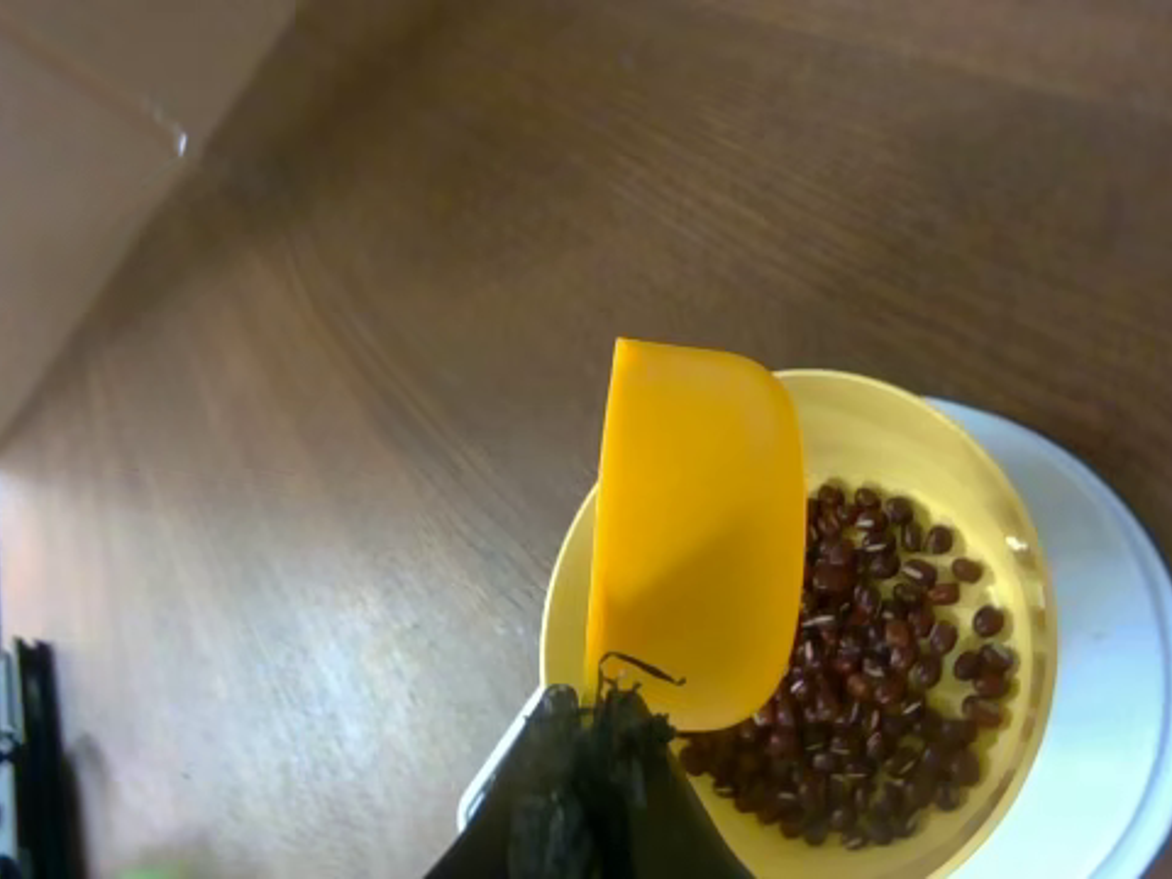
### What is the distance between the camera and the scoop at (697, 528)? A rough figure will do. Don't use digits.
One hundred eighteen millimetres.

### What is the longest measurement of the scoop at (697, 528)? A rough figure will do. Don't use digits.
Sixty millimetres.

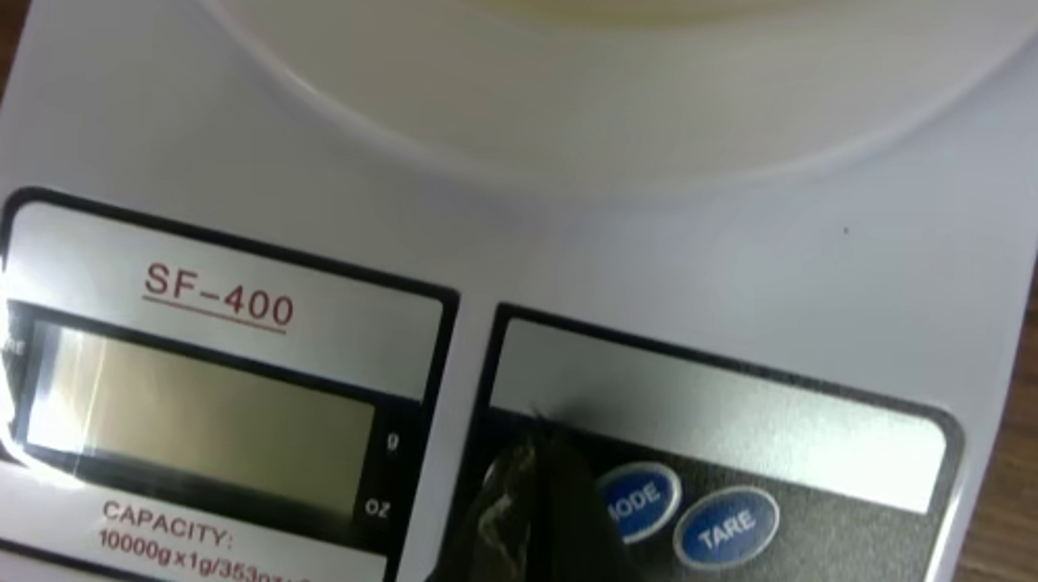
### What is the distance between the camera and the display at (199, 422)? A rough figure will do. Don't use digits.
One hundred millimetres.

### What is the longest measurement of the blue TARE button at (725, 532)? A rough figure will do. Don't use digits.
Sixteen millimetres.

